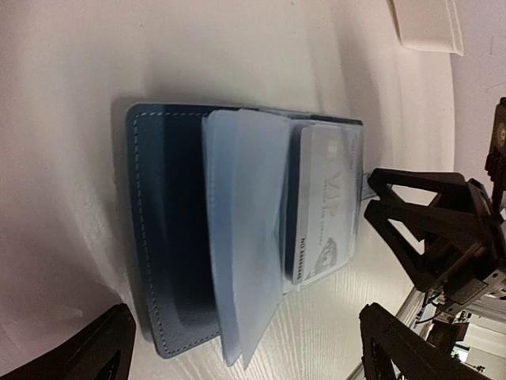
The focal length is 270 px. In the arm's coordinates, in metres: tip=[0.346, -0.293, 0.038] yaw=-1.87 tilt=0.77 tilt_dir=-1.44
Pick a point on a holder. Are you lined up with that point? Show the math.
Holder: pixel (169, 237)
Spot straight below the gripper: (210, 300)
Offset right in the image ≈ -0.016 m
Offset up in the image ≈ 0.034 m
Image right, in the arm's axes = (cos(yaw), sin(yaw)) = (cos(-1.87), sin(-1.87)) = (-0.295, -0.956)
Image up, in the arm's axes = (-sin(yaw), cos(yaw)) = (0.956, -0.295)
Move = offset right × image right + offset up × image up = -0.016 × (-0.295, -0.956) + 0.034 × (0.956, -0.295) = (0.037, 0.005) m
Goal = tip + move = (0.346, -0.293) + (0.037, 0.005) = (0.383, -0.288) m
Length of the move = √(0.037² + 0.005²) = 0.037 m
Lined up (within 0.02 m)? 0.037 ≥ 0.02, so no
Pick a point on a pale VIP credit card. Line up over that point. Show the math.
Pale VIP credit card: pixel (323, 202)
Spot straight below the gripper: (210, 300)
Offset right in the image ≈ 0.072 m
Offset up in the image ≈ 0.036 m
Image right, in the arm's axes = (cos(yaw), sin(yaw)) = (cos(-1.87), sin(-1.87)) = (-0.295, -0.956)
Image up, in the arm's axes = (-sin(yaw), cos(yaw)) = (0.956, -0.295)
Move = offset right × image right + offset up × image up = 0.072 × (-0.295, -0.956) + 0.036 × (0.956, -0.295) = (0.013, -0.079) m
Goal = tip + move = (0.346, -0.293) + (0.013, -0.079) = (0.359, -0.372) m
Length of the move = √(0.013² + (-0.079)²) = 0.080 m
Lined up before moving (within 0.02 m)? 0.080 ≥ 0.02, so no
